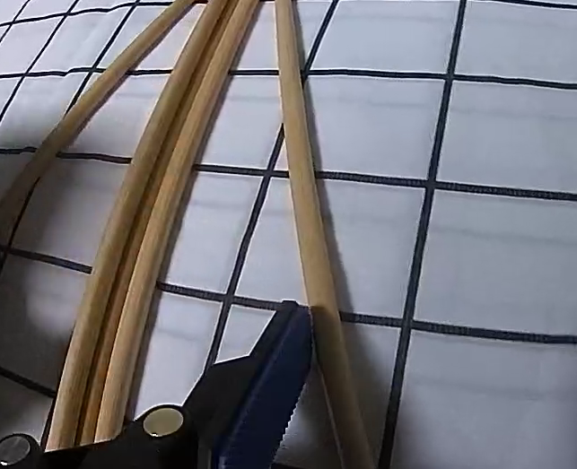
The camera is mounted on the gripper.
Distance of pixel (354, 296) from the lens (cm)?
13.3 cm.

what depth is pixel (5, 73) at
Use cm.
23.4 cm.

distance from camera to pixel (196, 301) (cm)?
14.5 cm.

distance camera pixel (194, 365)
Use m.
0.137 m.

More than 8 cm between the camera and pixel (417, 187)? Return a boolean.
True

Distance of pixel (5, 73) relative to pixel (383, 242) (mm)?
205 mm.

